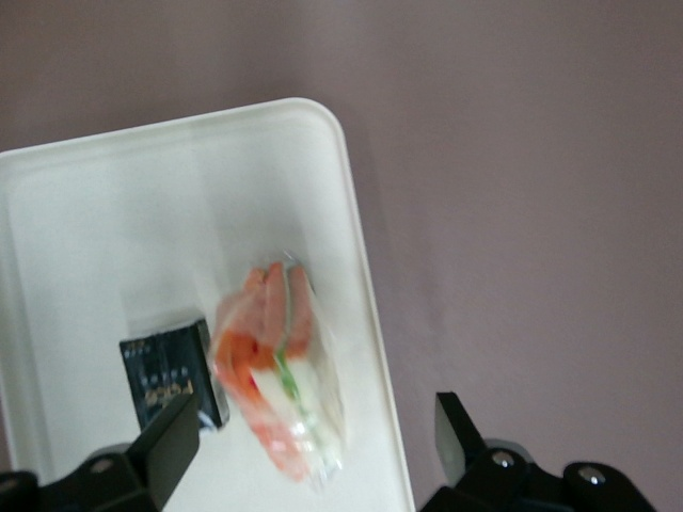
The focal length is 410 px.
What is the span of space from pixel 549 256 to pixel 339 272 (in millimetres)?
156

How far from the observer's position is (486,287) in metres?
0.303

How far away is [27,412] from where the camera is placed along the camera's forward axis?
0.293m

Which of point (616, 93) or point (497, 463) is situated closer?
point (497, 463)

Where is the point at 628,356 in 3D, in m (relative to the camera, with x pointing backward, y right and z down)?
(-0.304, 0.210, 0.075)

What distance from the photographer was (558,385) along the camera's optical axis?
302 millimetres

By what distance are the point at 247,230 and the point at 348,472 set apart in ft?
0.623

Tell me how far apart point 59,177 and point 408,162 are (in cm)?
25.6

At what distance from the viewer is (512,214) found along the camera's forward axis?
0.305 m

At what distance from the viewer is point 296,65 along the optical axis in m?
0.305

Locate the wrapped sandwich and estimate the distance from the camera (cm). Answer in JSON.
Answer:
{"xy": [280, 368], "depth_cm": 19.2}

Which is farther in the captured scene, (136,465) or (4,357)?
(4,357)

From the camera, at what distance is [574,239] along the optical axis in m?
0.305

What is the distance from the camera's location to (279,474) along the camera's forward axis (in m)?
0.296

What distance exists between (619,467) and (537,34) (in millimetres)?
330

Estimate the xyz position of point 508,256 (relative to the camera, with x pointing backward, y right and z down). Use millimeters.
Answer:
(-304, 120, 0)

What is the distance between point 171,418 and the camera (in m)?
0.118
